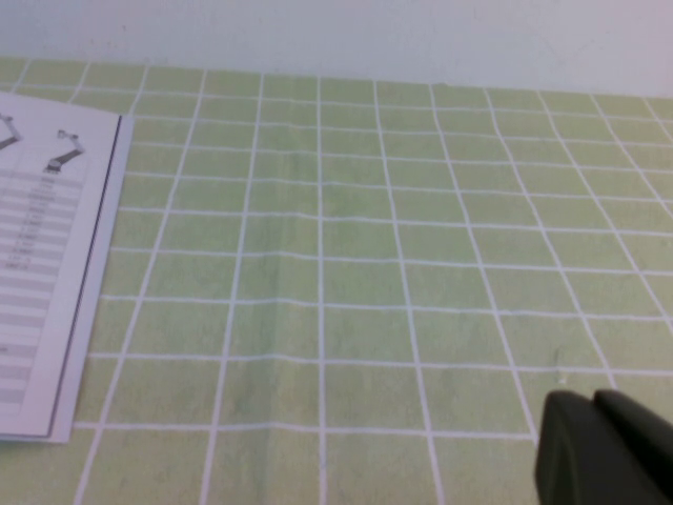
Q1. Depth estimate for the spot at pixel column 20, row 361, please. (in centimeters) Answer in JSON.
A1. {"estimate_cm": 29.8}

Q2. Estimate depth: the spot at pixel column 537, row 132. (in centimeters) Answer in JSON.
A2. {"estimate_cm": 51.4}

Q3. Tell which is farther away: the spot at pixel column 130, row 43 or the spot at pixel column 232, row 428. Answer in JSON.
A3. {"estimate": "spot at pixel column 130, row 43"}

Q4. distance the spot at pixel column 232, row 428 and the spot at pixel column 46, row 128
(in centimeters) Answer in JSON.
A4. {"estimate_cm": 27.9}

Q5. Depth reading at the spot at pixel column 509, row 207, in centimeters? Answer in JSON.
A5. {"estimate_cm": 43.3}

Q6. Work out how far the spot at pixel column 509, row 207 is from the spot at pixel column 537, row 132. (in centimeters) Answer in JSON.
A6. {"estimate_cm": 11.5}

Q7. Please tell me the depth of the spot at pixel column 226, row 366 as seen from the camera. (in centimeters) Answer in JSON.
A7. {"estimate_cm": 31.0}

